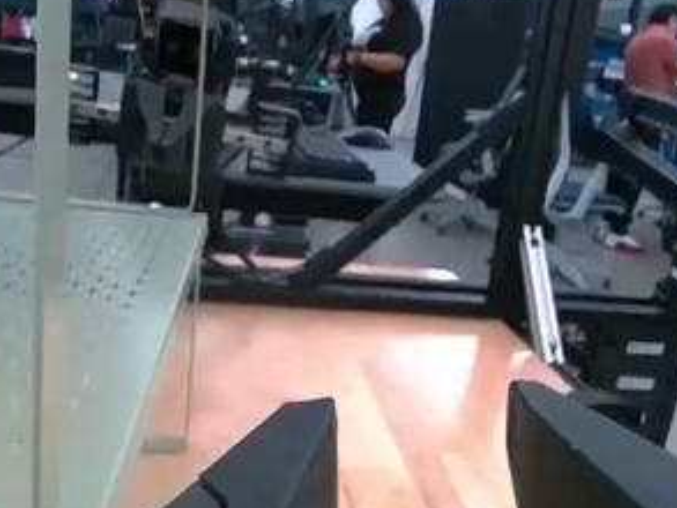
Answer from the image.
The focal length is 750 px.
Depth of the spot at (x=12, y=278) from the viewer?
30.4 centimeters, roughly.

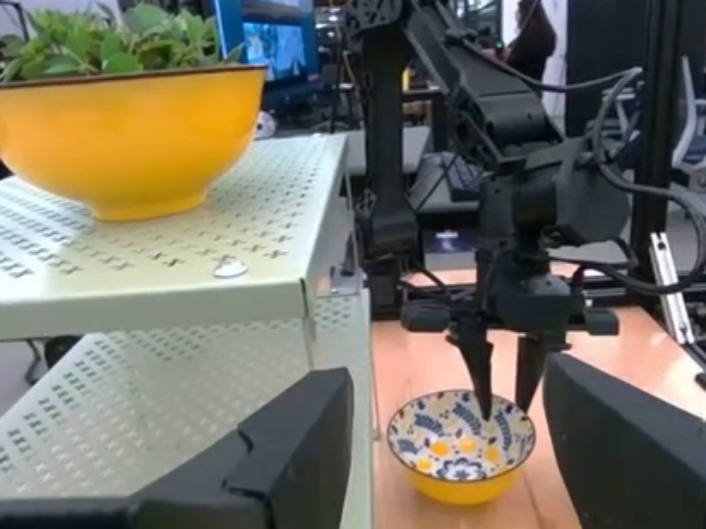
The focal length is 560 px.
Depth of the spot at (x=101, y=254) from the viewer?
18.5 centimeters, roughly.

